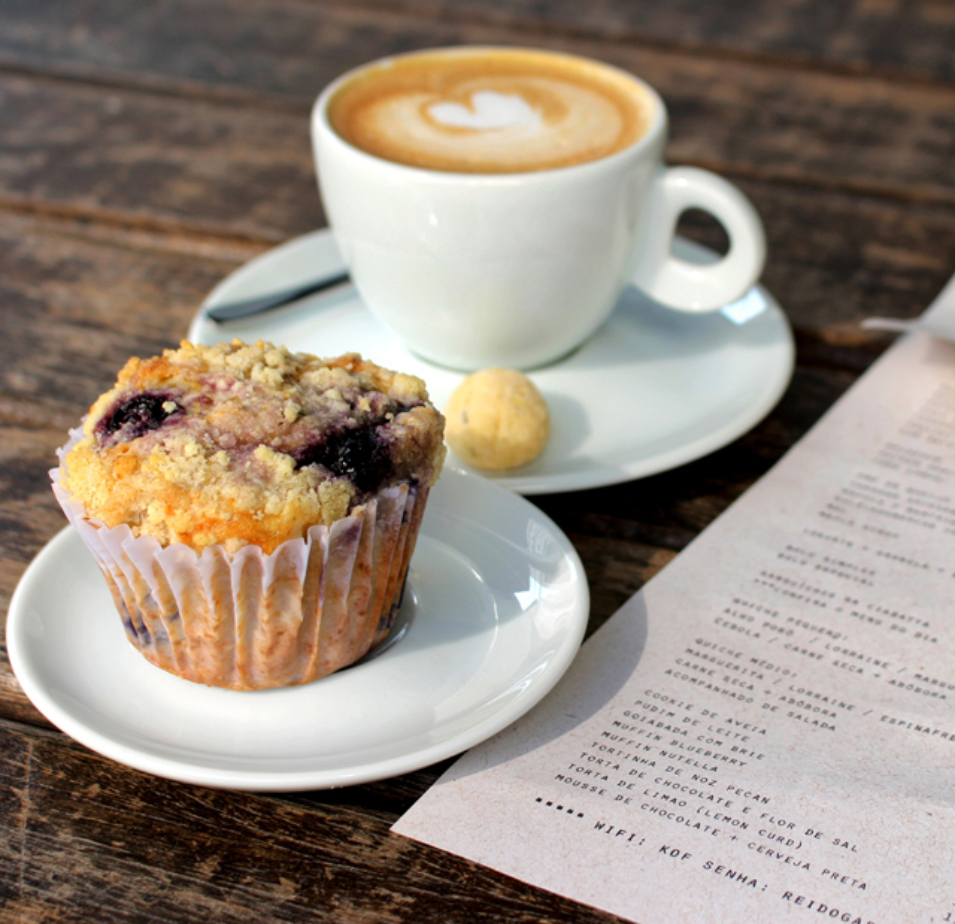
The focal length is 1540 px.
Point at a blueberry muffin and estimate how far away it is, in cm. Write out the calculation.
Location: (252, 508)
Opposite edges: (76, 526), (431, 484)
Size in the image = √((431 - 76)² + (526 - 484)²) = 357 px
Physical size ≈ 7.5 cm
Depth = focal length · physical size / size in the image = 1540 · 7.5 / 357 = 32.4 cm
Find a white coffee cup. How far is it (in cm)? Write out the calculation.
Location: (523, 236)
Opposite edges: (330, 223), (764, 245)
Size in the image = √((764 - 330)² + (245 - 223)²) = 435 px
Physical size ≈ 11.5 cm
Depth = focal length · physical size / size in the image = 1540 · 11.5 / 435 = 40.7 cm
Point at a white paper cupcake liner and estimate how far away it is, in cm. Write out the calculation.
Location: (258, 591)
Opposite edges: (112, 594), (402, 588)
Size in the image = √((402 - 112)² + (594 - 588)²) = 290 px
Physical size ≈ 6.1 cm
Depth = focal length · physical size / size in the image = 1540 · 6.1 / 290 = 32.4 cm
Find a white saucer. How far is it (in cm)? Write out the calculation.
Location: (588, 391)
Opposite edges: (199, 315), (772, 405)
Size in the image = √((772 - 199)² + (405 - 315)²) = 580 px
Physical size ≈ 16.0 cm
Depth = focal length · physical size / size in the image = 1540 · 16.0 / 580 = 42.5 cm
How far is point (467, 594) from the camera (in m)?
0.343
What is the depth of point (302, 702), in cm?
32.2
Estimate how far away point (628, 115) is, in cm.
43.1
